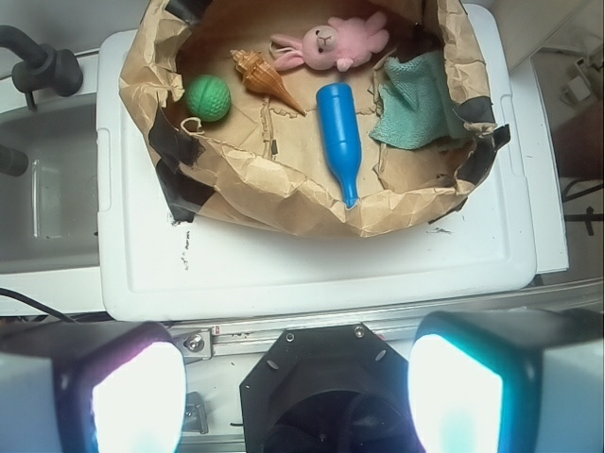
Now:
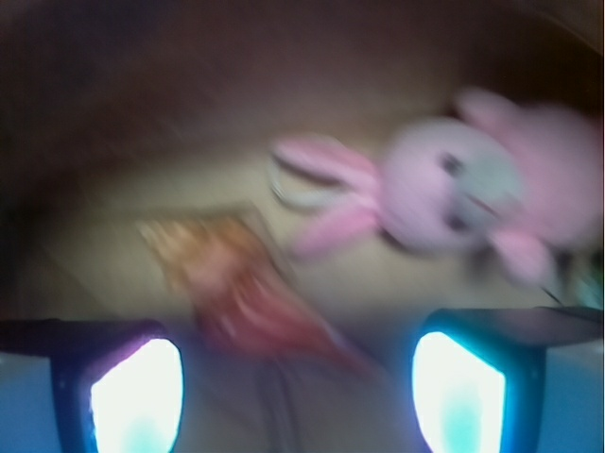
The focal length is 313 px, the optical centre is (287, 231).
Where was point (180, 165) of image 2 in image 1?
[240, 42]
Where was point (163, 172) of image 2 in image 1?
[235, 45]
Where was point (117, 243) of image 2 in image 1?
[218, 66]
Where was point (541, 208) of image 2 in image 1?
[347, 46]
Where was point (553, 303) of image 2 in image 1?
[371, 93]
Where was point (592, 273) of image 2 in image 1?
[384, 80]
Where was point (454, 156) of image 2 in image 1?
[319, 32]
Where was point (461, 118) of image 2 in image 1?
[327, 25]
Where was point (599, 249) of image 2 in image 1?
[386, 71]
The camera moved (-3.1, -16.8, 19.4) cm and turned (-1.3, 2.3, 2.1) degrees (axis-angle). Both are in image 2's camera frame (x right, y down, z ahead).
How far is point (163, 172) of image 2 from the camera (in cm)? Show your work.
Match in image 1: (235, 45)
Lens distortion: too large to triangulate
Depth by eye ≈ 9.7 cm
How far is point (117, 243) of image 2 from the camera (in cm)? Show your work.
Match in image 1: (218, 66)
Lens distortion: small
Corrected for the turn = (218, 66) rotated by (1.3, -2.3, -2.1) degrees = (197, 58)
Parallax in y = 58 − 243 = -185 px
Pixels from centre = 58 − 231 = -173 px
Depth = (focal length × move down − pixels from centre × move ahead) / parallax = (313 × (-16.8) − (-173) × 19.4) / (-185) = (-5258.4 − (-3356.2)) / (-185) = -1902.2 / (-185) = 10.3 cm
